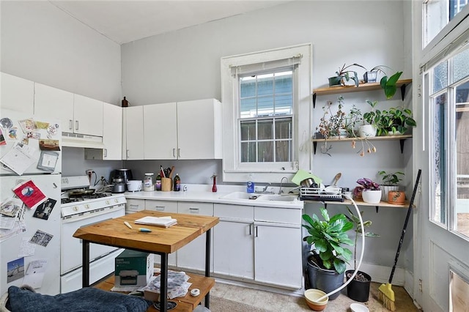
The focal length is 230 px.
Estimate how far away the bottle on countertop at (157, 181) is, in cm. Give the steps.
Endpoints: (158, 173), (157, 190)
True size ~ 25.5 cm
Apparent size = sqrt((158 - 157)**2 + (190 - 173)**2) = 17 px
Depth = focal length * true size / apparent size = 230 * 25.5 / 17 = 345.0 cm
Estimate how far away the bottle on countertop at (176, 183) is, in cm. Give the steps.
Endpoints: (176, 173), (176, 191)
True size ~ 26.0 cm
Apparent size = 191 - 173 = 18 px
Depth = focal length * true size / apparent size = 230 * 26.0 / 18 = 332.2 cm
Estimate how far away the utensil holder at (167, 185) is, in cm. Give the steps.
Endpoints: (166, 177), (166, 191)
True size ~ 20.4 cm
Apparent size = 191 - 177 = 14 px
Depth = focal length * true size / apparent size = 230 * 20.4 / 14 = 335.1 cm
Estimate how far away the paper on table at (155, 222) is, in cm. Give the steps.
Endpoints: (134, 221), (177, 222)
True size ~ 28.0 cm
Apparent size = sqrt((177 - 134)**2 + (222 - 221)**2) = 43 px
Depth = focal length * true size / apparent size = 230 * 28.0 / 43 = 149.8 cm
